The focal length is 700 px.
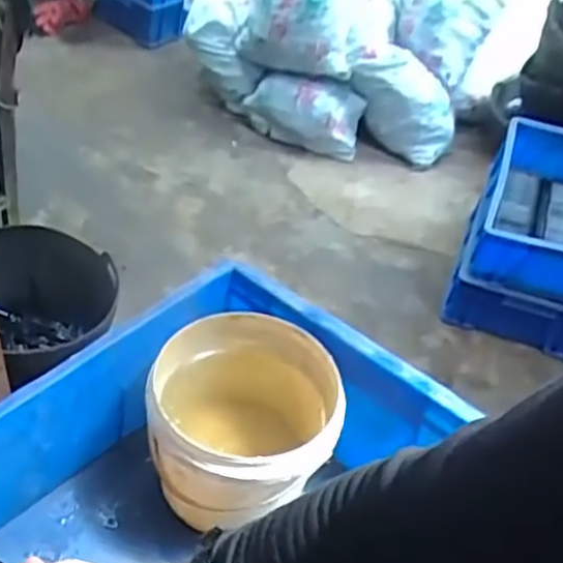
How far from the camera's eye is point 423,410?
0.609 metres

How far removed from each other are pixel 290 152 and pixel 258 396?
191.4 cm

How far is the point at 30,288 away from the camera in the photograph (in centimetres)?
172.7

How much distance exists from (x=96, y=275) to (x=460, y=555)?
145.5cm

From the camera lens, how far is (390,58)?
100.41 inches

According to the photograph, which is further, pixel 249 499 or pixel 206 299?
pixel 206 299

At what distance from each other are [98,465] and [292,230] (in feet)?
5.066

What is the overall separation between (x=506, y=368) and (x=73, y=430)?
1425 mm

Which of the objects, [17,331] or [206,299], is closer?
[206,299]

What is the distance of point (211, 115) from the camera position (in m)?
2.543

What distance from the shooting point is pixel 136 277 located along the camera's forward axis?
1.968m

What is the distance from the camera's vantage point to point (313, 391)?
65.8 cm

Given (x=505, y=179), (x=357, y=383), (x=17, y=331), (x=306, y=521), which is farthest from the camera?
(x=505, y=179)

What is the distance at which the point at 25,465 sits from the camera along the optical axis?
55.7cm

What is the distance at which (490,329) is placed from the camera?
76.11 inches

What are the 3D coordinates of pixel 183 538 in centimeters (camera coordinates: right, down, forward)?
(-8.8, 23.8, 62.1)

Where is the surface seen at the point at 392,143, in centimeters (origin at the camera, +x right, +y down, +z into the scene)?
(34.8, -43.5, 256.8)

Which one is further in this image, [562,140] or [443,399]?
[562,140]

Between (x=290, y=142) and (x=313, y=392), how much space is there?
6.369 feet

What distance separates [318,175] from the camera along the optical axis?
2.386 m

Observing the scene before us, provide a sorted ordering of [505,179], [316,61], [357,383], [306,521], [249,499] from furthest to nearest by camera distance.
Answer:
[316,61]
[505,179]
[357,383]
[249,499]
[306,521]

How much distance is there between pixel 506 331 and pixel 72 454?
1517 millimetres

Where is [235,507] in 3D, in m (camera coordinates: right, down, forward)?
(-0.036, 0.189, 0.569)
